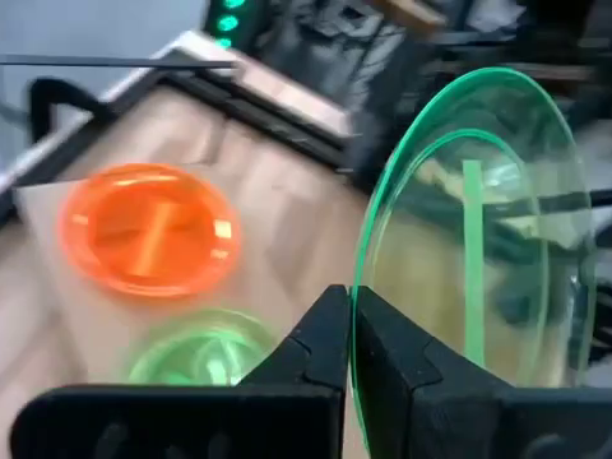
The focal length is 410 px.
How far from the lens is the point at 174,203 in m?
0.437

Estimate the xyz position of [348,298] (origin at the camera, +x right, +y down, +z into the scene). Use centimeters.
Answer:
(1.0, 1.6, 9.5)

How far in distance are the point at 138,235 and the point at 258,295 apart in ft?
0.424

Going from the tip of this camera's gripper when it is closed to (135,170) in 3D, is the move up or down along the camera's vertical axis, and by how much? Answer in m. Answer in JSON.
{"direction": "up", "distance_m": 0.082}

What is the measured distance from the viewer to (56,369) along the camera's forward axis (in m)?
0.348

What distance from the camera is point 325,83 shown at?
7.357 feet

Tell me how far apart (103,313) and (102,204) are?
4.36 inches

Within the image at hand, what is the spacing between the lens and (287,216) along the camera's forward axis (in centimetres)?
56.2

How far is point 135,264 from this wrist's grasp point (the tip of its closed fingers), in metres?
0.317

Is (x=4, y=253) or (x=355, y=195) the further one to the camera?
(x=355, y=195)

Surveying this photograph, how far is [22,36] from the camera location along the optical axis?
6.016ft

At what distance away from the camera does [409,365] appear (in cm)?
6.4

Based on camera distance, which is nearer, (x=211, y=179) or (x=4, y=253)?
(x=4, y=253)

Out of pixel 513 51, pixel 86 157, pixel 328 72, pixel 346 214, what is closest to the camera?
pixel 513 51

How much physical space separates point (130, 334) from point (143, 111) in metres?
0.346

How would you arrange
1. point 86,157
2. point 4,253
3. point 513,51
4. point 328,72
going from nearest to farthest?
point 513,51, point 4,253, point 86,157, point 328,72

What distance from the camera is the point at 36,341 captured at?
13.98 inches

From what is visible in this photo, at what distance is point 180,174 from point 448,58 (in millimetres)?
290

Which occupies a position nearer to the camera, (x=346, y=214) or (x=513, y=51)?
(x=513, y=51)

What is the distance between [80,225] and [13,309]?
92 mm

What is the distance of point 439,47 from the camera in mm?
358

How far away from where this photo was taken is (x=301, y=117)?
678mm

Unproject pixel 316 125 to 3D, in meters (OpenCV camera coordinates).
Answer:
(0.018, -0.172, 0.686)

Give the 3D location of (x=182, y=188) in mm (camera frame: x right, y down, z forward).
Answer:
(-132, -45, 446)

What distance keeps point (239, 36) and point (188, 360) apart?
1812mm

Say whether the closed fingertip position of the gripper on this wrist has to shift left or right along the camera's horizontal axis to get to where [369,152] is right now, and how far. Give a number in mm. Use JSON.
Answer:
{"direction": "right", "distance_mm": 86}

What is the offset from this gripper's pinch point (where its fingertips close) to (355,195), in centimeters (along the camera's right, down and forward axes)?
(6.4, -7.3, 53.5)
